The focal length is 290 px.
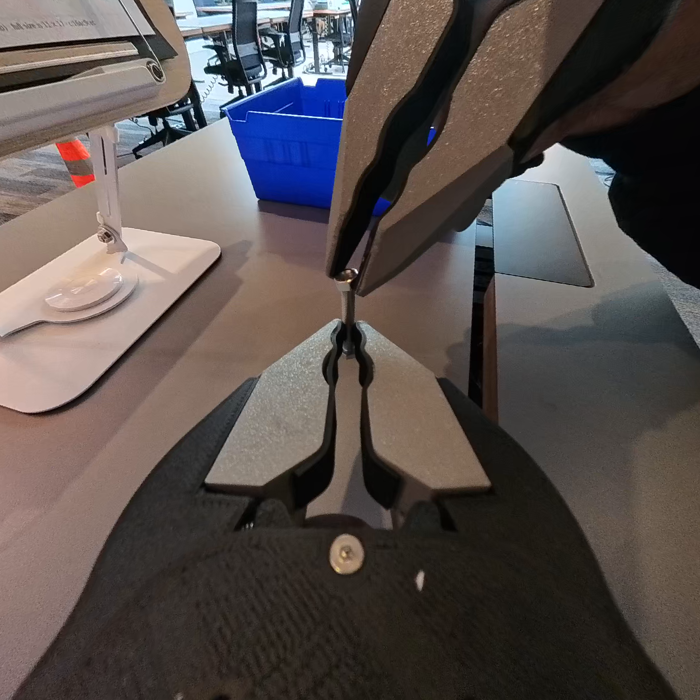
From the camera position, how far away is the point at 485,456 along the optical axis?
0.231 feet

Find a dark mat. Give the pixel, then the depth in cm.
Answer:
[537,234], 35.5 cm

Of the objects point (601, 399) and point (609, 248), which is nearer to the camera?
point (601, 399)

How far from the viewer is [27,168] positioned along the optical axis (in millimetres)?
2535

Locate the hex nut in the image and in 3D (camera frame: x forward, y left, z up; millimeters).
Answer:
(344, 279), at (117, 2, 28)

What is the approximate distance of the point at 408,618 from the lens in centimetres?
4.3

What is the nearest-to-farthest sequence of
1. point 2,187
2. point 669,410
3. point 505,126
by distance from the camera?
point 505,126 → point 669,410 → point 2,187

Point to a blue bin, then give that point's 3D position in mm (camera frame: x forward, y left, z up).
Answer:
[288, 151], at (348, 73, 235)

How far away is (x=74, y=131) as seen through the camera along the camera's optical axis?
18.6 centimetres

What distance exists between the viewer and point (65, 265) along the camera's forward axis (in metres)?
0.310

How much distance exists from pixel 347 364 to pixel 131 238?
31.2cm

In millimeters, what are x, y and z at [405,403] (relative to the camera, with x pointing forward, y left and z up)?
(86, -16, -15)

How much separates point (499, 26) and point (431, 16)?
0.90 inches

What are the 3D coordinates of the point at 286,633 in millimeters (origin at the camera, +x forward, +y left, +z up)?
(42, 9, -40)

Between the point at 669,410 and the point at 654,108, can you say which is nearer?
the point at 654,108

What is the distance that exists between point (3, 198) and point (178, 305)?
321.4 centimetres

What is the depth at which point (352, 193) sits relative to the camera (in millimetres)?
106

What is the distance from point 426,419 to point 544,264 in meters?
0.320

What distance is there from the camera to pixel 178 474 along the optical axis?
0.218ft

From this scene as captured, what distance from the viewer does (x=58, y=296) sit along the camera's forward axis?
0.878ft
